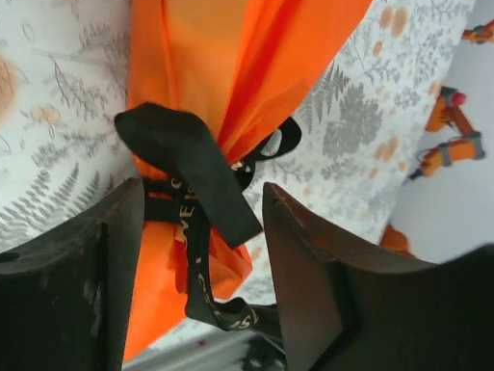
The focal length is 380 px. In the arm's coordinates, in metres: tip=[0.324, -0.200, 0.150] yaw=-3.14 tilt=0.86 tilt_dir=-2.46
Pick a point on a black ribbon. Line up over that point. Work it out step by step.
Black ribbon: at (173, 140)
Going straight down, the gripper lands at: (62, 112)
Offset right in the picture ≈ 0.019 m
Offset up in the picture ≈ 0.003 m
Picture right, in the arm's axes = (cos(yaw), sin(yaw)) = (cos(-3.14), sin(-3.14)) = (-1.000, -0.002)
Picture up, in the arm's axes = (-sin(yaw), cos(yaw)) = (0.002, -1.000)
Move = offset right · picture right + offset up · picture up = 0.019 · (-1.000, -0.002) + 0.003 · (0.002, -1.000) = (-0.019, -0.003) m
Target = tip + move = (0.324, -0.200) + (-0.019, -0.003) = (0.305, -0.203) m
Length of the move = √((-0.019)² + (-0.003)²) = 0.019 m
Already lined up (within 0.02 m)? 0.019 < 0.02, so yes
